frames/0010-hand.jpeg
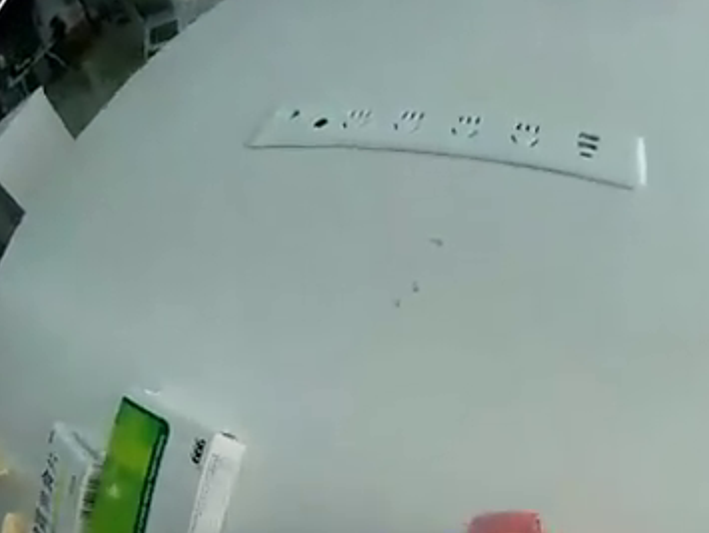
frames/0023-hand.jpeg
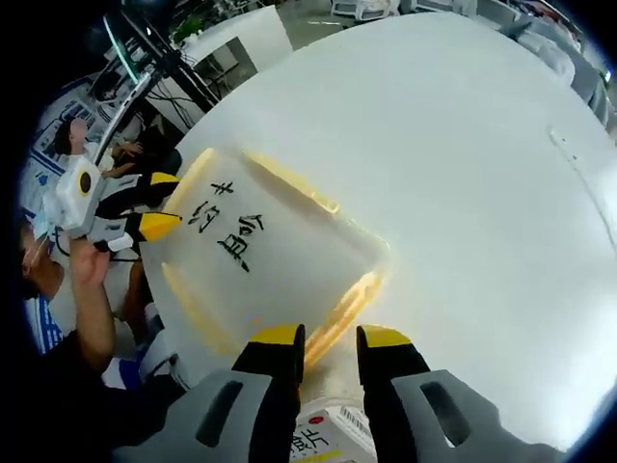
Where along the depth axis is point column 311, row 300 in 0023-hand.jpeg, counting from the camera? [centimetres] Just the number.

15.7

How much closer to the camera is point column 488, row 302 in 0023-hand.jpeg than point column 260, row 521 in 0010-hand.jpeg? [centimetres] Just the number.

5.3

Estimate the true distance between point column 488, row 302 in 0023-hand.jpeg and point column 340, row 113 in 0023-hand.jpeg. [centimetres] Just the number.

24.2

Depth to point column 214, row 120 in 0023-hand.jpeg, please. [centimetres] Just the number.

26.0

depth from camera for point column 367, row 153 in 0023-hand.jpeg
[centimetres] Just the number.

18.1

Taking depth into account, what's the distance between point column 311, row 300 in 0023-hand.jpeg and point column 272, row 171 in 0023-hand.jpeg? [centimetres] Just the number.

13.2

